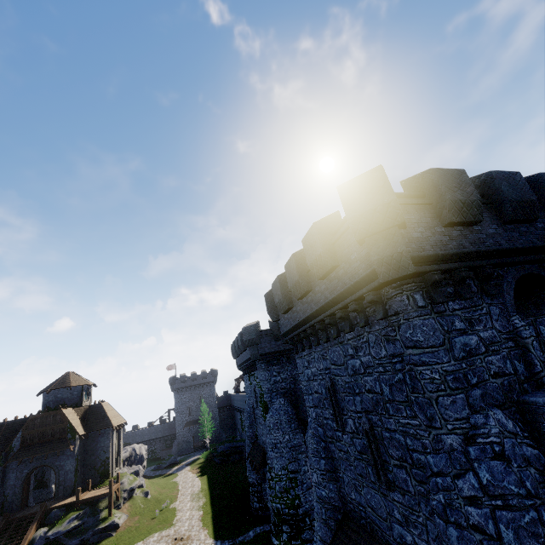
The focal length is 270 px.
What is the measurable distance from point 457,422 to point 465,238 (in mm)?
5073

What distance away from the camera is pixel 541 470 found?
5887mm

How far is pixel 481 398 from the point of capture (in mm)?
6676

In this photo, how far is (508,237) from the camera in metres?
8.65

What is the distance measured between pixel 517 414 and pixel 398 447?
10.4 ft

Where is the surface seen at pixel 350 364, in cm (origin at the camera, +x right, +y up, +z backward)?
(292, -343, -1020)

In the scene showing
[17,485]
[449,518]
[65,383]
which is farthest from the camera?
[65,383]

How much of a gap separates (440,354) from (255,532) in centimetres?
2715

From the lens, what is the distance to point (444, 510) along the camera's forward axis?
6352 millimetres

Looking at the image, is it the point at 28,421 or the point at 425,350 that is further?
the point at 28,421

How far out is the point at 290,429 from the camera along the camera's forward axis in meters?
22.8

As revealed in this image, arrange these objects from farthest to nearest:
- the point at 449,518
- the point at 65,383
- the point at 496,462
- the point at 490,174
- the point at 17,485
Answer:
1. the point at 65,383
2. the point at 17,485
3. the point at 490,174
4. the point at 449,518
5. the point at 496,462

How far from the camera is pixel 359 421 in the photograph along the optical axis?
992 centimetres

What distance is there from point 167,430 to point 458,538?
74449mm

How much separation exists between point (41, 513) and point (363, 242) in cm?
3968

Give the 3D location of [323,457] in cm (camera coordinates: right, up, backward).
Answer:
(235, -858, -1262)

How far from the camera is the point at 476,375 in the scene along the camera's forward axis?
690cm

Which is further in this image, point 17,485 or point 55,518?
point 17,485

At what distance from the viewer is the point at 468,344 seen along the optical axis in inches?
284

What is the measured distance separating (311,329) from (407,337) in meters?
5.62

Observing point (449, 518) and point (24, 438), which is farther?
point (24, 438)

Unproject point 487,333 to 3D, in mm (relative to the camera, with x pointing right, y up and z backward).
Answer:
(5933, -1680, -7520)

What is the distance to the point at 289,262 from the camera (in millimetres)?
12602
